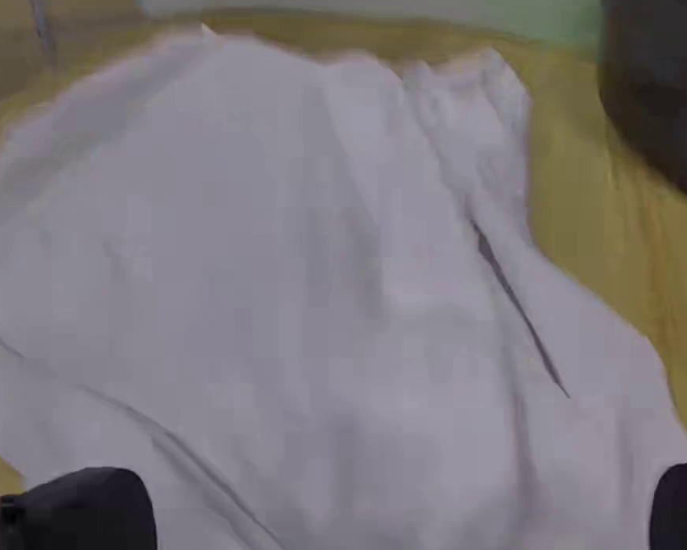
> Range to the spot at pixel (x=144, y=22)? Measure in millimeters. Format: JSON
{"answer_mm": 699}
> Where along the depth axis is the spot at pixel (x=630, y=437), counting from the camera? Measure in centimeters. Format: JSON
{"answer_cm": 16}
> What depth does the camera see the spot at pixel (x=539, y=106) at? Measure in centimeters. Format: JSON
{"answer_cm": 36}
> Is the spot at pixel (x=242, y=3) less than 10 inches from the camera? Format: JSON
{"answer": false}
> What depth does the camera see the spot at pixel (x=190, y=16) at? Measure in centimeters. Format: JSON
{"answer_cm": 67}
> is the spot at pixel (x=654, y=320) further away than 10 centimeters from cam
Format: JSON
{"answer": true}
